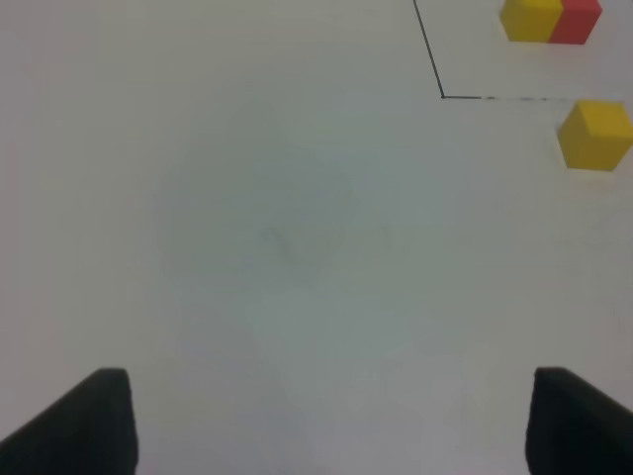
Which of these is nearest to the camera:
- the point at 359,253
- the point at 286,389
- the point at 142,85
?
the point at 286,389

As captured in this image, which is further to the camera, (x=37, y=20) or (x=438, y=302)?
(x=37, y=20)

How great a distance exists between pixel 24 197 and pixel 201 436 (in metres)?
0.203

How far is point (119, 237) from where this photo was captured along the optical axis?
0.387 m

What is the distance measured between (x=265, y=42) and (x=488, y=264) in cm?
26.4

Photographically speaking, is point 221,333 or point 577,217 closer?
point 221,333

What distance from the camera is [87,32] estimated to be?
19.68 inches

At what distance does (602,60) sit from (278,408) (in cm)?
40.8

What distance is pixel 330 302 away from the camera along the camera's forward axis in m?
0.370

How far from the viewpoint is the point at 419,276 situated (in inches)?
15.17

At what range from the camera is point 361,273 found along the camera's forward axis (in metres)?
0.383

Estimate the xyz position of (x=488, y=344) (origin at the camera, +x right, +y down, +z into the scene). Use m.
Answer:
(0.103, 0.066, 0.361)

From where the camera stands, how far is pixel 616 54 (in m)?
0.526

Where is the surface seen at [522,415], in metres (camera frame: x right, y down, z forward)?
(0.115, 0.101, 0.338)

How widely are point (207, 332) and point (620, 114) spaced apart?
0.327 m

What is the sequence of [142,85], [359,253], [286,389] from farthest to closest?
[142,85] → [359,253] → [286,389]

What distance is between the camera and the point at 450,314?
14.61 inches

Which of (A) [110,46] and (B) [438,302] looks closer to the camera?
(B) [438,302]

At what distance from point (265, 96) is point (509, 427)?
293 mm

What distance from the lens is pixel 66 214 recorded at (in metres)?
0.395

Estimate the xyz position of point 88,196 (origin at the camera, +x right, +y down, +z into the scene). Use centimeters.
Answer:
(-15.1, -2.5, 40.5)

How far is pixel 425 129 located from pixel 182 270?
0.703ft

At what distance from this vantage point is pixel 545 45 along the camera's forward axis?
52.8cm
